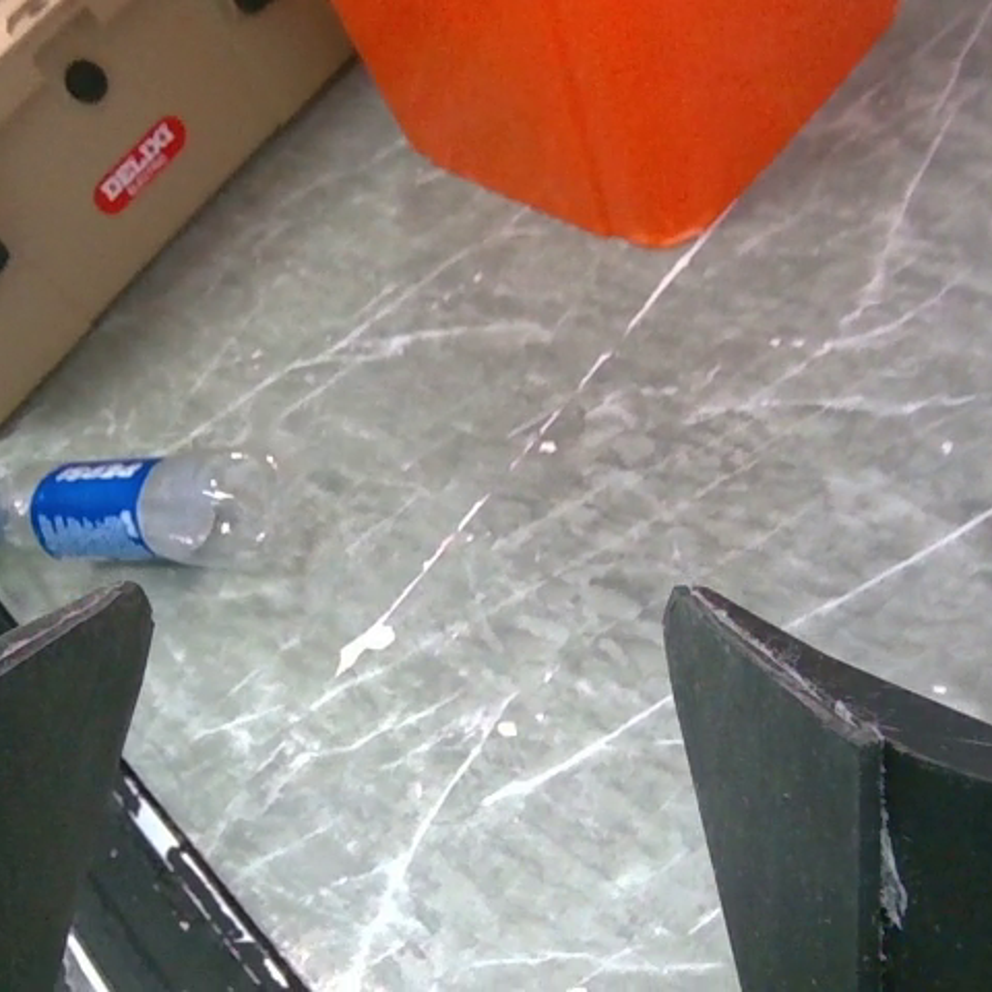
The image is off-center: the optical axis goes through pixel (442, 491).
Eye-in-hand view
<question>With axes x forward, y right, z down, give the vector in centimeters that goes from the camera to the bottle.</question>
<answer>(44.3, -13.0, 0.8)</answer>
